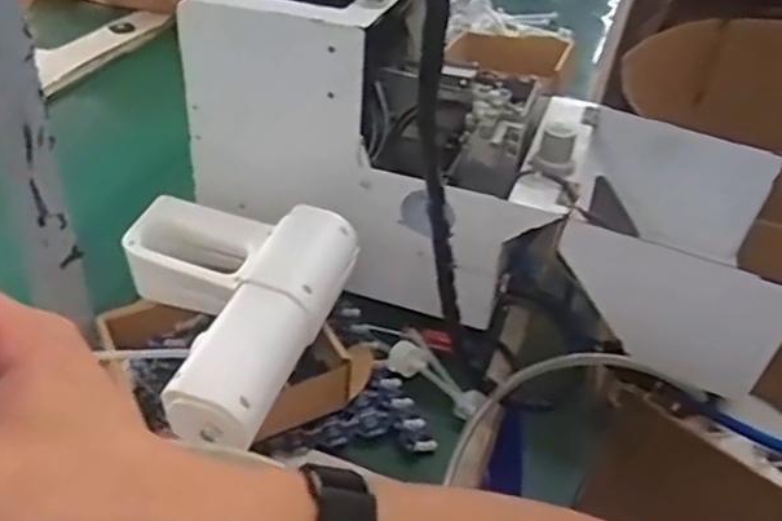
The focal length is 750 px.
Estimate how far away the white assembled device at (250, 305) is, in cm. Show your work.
Edge pixels: (236, 215), (236, 449)
True size: about 17.9 cm
Apparent size = 449 - 215 = 234 px
Distance = focal length * true size / apparent size = 750 * 17.9 / 234 = 57.4 cm
